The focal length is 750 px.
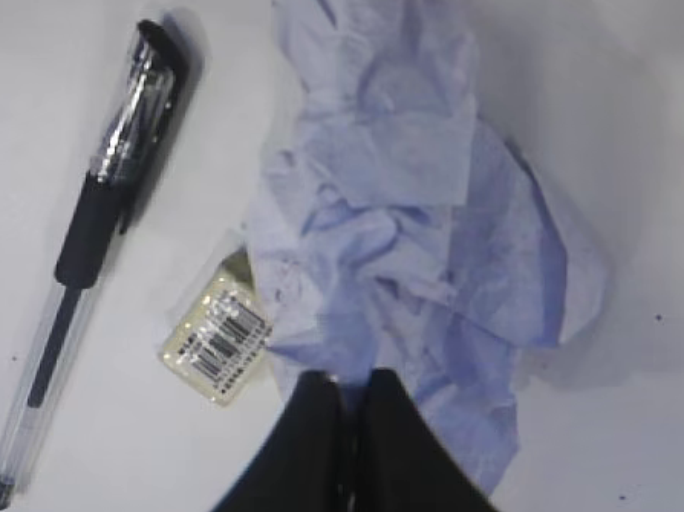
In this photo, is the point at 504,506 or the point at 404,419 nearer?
the point at 404,419

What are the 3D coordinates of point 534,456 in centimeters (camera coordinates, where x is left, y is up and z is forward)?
(-4.7, -4.9, 18.6)

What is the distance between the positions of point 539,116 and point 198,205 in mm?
83

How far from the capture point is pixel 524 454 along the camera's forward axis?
18.7cm

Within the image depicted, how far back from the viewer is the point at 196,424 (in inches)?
8.17

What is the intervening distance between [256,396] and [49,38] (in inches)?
4.01

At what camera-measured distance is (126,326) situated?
0.660ft

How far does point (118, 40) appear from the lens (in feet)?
0.57

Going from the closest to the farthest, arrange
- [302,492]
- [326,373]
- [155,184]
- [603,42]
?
[302,492], [326,373], [603,42], [155,184]

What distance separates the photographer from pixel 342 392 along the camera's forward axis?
4.26 inches

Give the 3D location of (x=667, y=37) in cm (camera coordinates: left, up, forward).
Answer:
(-6.4, 4.3, 14.6)

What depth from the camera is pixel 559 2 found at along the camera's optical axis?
0.15 m

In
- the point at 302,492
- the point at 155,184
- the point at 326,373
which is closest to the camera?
the point at 302,492

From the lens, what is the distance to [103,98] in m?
0.18

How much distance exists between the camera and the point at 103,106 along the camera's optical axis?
0.18m

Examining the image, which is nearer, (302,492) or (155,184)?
(302,492)

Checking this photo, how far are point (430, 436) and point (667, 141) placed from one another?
9.2cm

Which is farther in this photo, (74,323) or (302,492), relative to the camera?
(74,323)

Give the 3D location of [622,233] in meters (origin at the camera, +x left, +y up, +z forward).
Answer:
(-0.060, 0.005, 0.161)

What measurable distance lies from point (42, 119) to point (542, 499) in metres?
0.15

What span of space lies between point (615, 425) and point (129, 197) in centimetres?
12.7

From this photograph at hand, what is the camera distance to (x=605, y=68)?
150 millimetres

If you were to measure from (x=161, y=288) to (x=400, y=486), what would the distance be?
12.4 centimetres
